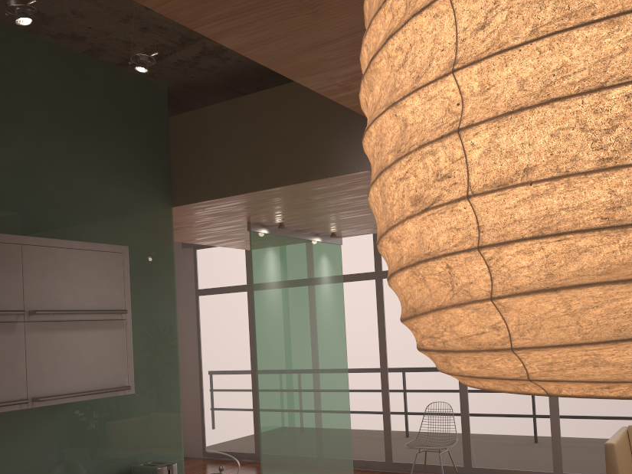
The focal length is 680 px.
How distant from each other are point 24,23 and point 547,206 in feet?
8.48

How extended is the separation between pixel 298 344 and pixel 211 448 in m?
5.02

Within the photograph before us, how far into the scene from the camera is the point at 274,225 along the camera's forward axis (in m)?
5.24

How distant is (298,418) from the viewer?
5.23 meters

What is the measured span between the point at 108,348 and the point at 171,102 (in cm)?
207

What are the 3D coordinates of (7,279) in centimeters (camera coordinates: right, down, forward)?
(-130, 18, 288)

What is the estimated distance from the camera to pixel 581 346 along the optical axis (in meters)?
0.31

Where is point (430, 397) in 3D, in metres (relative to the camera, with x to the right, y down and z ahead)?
(1.36, 1.91, 7.90)

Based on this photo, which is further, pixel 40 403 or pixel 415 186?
pixel 40 403

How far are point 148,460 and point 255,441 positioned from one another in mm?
5587

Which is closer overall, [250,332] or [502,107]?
[502,107]

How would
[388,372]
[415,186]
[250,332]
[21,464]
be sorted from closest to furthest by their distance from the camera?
[415,186]
[21,464]
[388,372]
[250,332]

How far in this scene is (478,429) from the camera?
24.8ft

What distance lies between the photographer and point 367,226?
18.1 ft

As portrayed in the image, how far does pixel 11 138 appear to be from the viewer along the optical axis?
3.44 metres

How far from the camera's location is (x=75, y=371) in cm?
309

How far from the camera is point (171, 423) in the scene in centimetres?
405

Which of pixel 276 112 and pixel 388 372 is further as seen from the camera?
pixel 388 372

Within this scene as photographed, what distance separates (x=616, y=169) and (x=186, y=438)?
10329 millimetres

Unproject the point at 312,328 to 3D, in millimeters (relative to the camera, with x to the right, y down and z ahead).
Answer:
(-32, 754, 5554)

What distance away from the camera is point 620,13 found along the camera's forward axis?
0.93ft

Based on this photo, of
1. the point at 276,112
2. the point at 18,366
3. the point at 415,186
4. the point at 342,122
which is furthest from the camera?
the point at 276,112

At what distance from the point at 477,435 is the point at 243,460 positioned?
3509 millimetres
